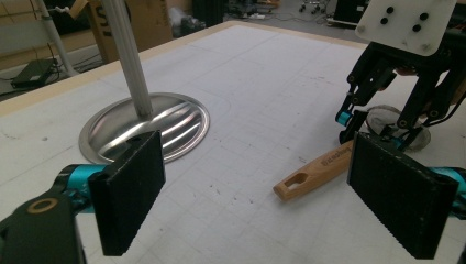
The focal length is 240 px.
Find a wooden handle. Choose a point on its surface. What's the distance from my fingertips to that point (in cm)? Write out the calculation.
Where the fingertips would meet: at (253, 147), depth: about 11.4 cm
Wooden handle: at (331, 164), depth: about 21.4 cm
Ahead = object depth - fingertip depth = 21.4 - 11.4 = 10.0 cm
Right of the fingertips: about 7.9 cm
Down from the fingertips: about 2.2 cm
Total distance = sqrt(ahead^2 + right^2 + down^2) = sqrt(10.0^2 + 7.9^2 + 2.2^2) = 12.9 cm
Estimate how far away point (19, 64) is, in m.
1.981
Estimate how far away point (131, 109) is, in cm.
30.0
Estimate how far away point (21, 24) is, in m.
1.467
